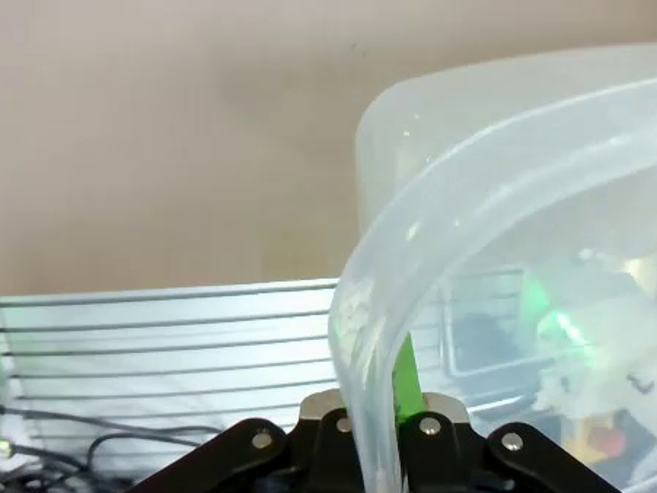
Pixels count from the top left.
* **lens-to-pixel (37,47) distance:** 26.6 cm
* **pixel (226,266) depth:** 34.7 cm
* **est. distance pixel (226,266) to pixel (44,285):** 12.9 cm
* **camera-to-pixel (108,253) distance:** 32.6 cm
* **pixel (44,285) depth from viewpoint:** 32.5 cm
* **pixel (481,47) depth estimate:** 32.1 cm
* **point-to-point distance pixel (108,253)–pixel (471,56):** 27.0 cm
